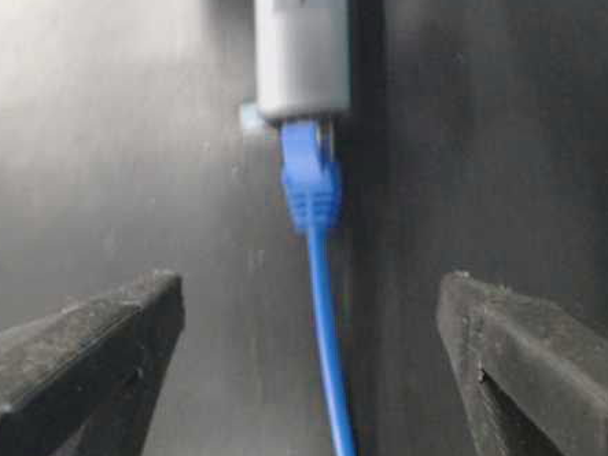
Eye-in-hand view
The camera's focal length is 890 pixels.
- Please report the distance between the lens and the surface at (605, 136). A rough figure will do.
- 23 centimeters
- Could you work out the distance between the surface at (468, 24) and the surface at (605, 136)? A rough figure will do.
- 5 centimeters
- Looking at this photo, what's the depth of the surface at (585, 254)? A rough figure will do.
- 22 centimeters
- Estimate how far the surface at (313, 263) lies from the surface at (585, 254) in the physical scene. A rough figure will do.
- 7 centimeters
